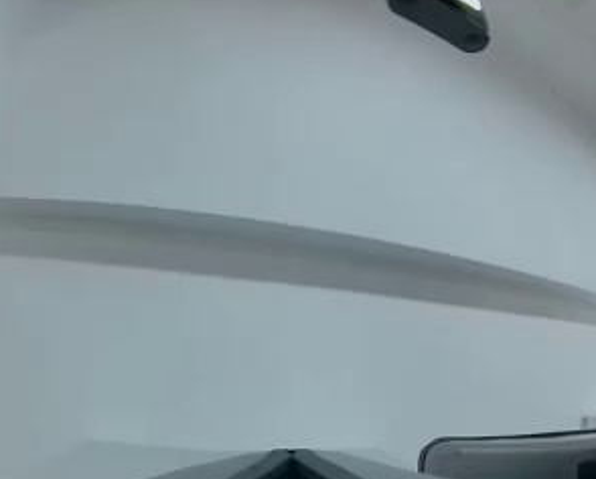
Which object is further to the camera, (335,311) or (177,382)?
(335,311)

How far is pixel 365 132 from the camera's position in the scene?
1.26 metres

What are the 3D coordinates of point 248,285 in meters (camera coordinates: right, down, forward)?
(-0.177, 0.160, 1.069)

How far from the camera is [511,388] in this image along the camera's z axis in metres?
1.21

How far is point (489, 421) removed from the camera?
3.672 feet

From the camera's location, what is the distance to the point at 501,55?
1901mm

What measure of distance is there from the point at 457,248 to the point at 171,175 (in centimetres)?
110.2

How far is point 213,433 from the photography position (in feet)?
2.80

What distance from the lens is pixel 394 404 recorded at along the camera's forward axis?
104.0 cm

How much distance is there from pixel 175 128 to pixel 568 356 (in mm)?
2344

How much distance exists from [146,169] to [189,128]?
8.50 inches

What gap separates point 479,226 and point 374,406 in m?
0.90

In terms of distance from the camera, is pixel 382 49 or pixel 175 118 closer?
pixel 175 118

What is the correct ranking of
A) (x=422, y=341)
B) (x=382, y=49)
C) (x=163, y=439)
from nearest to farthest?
(x=163, y=439) → (x=422, y=341) → (x=382, y=49)

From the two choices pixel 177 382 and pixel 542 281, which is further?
pixel 542 281

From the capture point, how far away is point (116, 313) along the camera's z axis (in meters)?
0.91

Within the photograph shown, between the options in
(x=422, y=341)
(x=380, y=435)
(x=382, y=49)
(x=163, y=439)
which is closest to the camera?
(x=163, y=439)

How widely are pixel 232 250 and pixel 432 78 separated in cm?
142.0

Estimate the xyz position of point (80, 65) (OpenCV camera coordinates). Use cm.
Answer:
(-85.8, -74.4, 104.5)

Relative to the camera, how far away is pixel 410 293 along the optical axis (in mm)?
1233

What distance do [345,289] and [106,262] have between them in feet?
2.90

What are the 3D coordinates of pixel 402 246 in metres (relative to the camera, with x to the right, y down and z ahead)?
(0.385, 0.019, 1.108)

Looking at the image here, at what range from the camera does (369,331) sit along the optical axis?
1.12 metres
